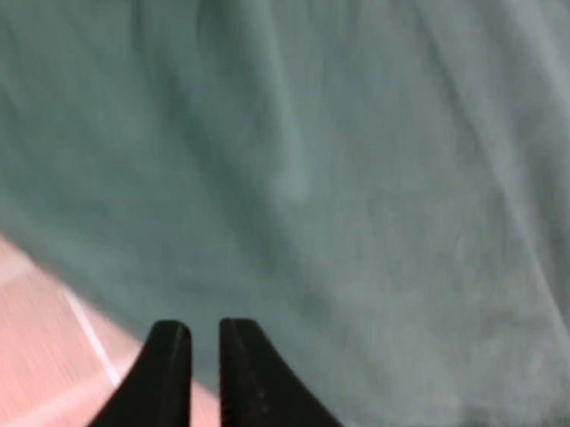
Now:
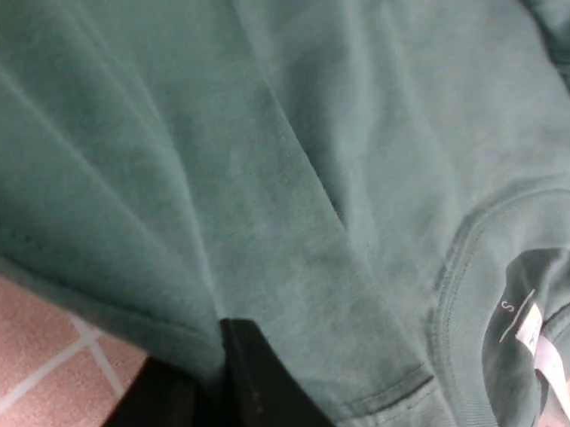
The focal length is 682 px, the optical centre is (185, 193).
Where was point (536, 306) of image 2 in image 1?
out of view
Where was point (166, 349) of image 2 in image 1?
on the gripper
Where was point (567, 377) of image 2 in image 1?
out of view
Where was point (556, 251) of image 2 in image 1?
out of view
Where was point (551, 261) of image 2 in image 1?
out of view
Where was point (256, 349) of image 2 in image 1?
on the gripper
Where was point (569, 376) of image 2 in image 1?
out of view
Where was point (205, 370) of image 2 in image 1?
on the gripper
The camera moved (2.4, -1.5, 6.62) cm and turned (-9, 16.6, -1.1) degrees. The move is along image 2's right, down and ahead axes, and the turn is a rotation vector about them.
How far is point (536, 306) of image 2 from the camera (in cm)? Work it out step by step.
Match in image 1: out of view, so can't triangulate
Depth by eye ≈ 29.4 cm
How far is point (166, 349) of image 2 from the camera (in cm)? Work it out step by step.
Match in image 1: it moves with the camera, so can't triangulate
Depth by eye ≈ 10.1 cm
